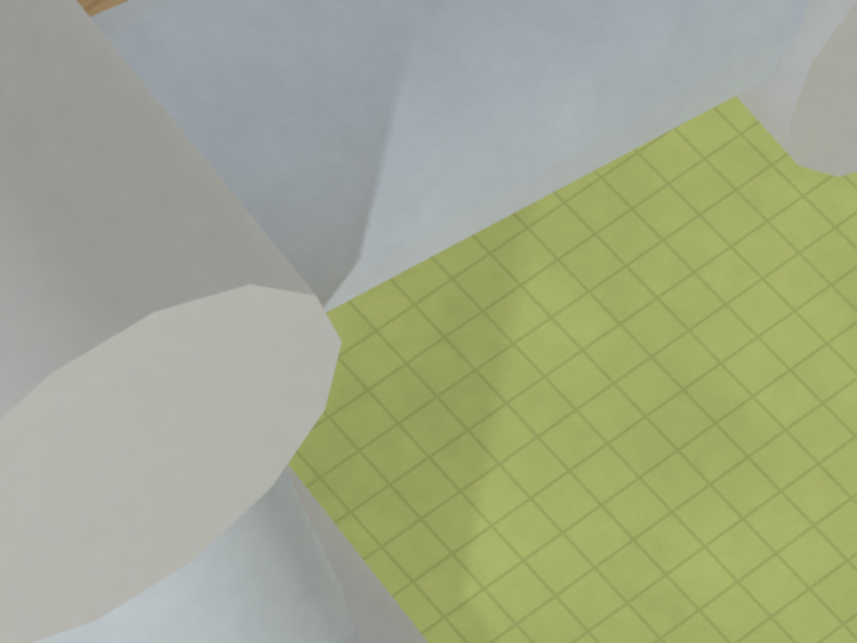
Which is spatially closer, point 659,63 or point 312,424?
point 312,424

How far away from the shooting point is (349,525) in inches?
49.20

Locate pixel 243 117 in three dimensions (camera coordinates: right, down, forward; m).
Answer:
(-0.038, -0.041, 0.791)

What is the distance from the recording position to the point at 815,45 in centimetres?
92.3

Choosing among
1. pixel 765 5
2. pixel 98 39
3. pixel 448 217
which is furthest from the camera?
pixel 765 5

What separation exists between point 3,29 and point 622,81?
0.168 meters

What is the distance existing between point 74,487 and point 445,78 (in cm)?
13.3

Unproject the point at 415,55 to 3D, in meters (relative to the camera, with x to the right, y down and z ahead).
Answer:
(-0.003, -0.056, 0.824)

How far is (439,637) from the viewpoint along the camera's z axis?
122.9cm

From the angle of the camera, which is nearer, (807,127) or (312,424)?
(312,424)

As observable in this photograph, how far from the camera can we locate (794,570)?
1.240 meters

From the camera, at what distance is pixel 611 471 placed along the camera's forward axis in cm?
125.9

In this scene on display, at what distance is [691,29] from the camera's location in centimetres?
88.7

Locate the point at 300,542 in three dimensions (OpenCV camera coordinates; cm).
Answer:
(-3.0, 5.2, 91.3)

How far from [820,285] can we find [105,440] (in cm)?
58.1

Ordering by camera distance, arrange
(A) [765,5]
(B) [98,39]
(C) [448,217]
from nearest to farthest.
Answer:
1. (B) [98,39]
2. (C) [448,217]
3. (A) [765,5]

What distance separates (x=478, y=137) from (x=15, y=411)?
0.157m

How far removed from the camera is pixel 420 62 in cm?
82.4

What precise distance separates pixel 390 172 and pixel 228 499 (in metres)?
0.077

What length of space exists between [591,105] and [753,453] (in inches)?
16.20

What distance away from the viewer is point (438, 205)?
0.835m

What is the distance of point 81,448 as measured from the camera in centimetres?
74.4
